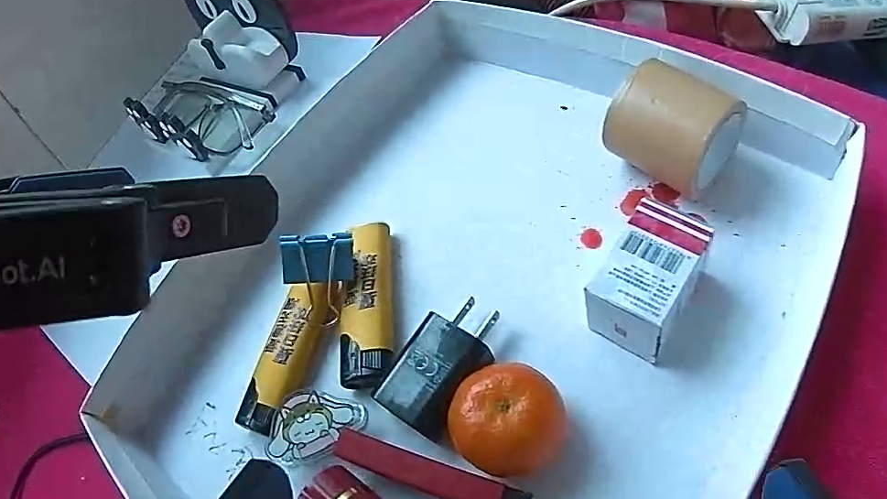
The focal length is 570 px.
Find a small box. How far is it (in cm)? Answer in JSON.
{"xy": [647, 288], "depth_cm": 19.8}
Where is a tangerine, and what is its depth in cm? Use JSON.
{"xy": [507, 418], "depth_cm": 18.6}
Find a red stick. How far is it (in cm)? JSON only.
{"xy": [432, 476], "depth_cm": 19.2}
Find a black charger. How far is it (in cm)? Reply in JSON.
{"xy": [432, 371], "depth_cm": 20.7}
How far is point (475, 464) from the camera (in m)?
0.190
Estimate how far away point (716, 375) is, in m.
0.212
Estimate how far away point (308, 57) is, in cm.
36.0
